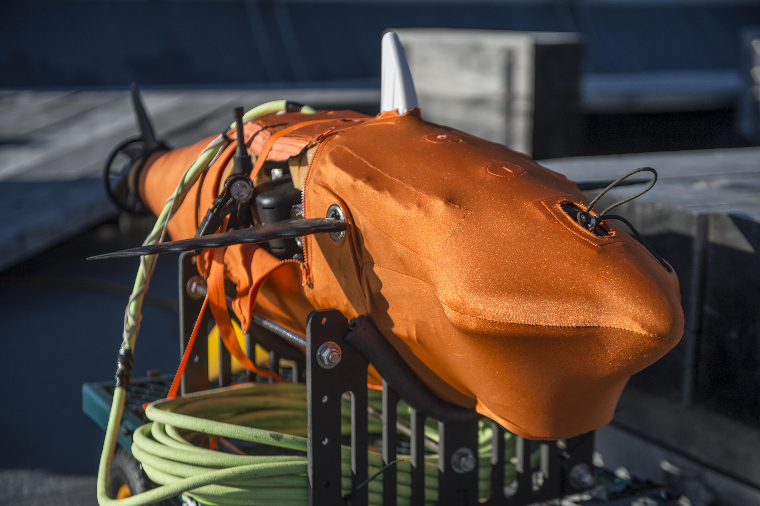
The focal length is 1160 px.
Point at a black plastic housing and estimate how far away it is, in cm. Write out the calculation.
Position in the image: (278, 211)
Opposite edges: (275, 179), (283, 259)
Span in pixels = √((283 - 275)² + (259 - 179)²) = 80 px
True span ≈ 10.6 cm
Distance from the camera = focal length · true span / span in pixels = 1160 · 10.6 / 80 = 153.7 cm
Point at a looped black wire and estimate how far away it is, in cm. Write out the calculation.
Position in the image: (603, 214)
Opposite edges: (600, 191), (672, 272)
Span in pixels = √((672 - 600)² + (272 - 191)²) = 108 px
True span ≈ 12.4 cm
Distance from the camera = focal length · true span / span in pixels = 1160 · 12.4 / 108 = 133.2 cm
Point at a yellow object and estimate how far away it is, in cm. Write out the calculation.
Position in the image: (236, 364)
Opposite edges: (208, 352), (267, 352)
Span in pixels = 267 - 208 = 59 px
True span ≈ 10.6 cm
Distance from the camera = focal length · true span / span in pixels = 1160 · 10.6 / 59 = 208.4 cm
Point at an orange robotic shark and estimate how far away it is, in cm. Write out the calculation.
Position in the image: (439, 258)
Opposite edges: (158, 152), (663, 353)
Span in pixels = √((663 - 158)² + (353 - 152)²) = 544 px
True span ≈ 64.4 cm
Distance from the camera = focal length · true span / span in pixels = 1160 · 64.4 / 544 = 137.3 cm
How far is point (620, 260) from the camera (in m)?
1.30
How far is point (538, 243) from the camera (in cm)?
131.4
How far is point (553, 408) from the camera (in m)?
1.35
